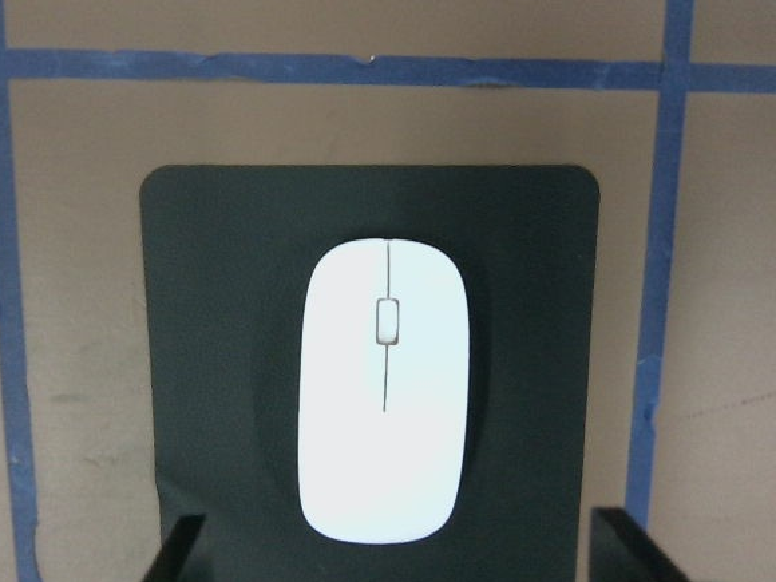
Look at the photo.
Forward distance along the approach axis, fingertips to the white mouse located at (384,387) (inches)? Answer in a sentence.
Answer:
The along-axis distance from the fingertips to the white mouse located at (384,387) works out to 2.3 inches.
What left/right and up/down correction puts the white mouse located at (384,387) dead ahead of the jaws (inches)? Answer in a sentence.
Answer:
To face the white mouse located at (384,387) head-on, the hand should translate 0.0 inches to the left and 0.9 inches up.
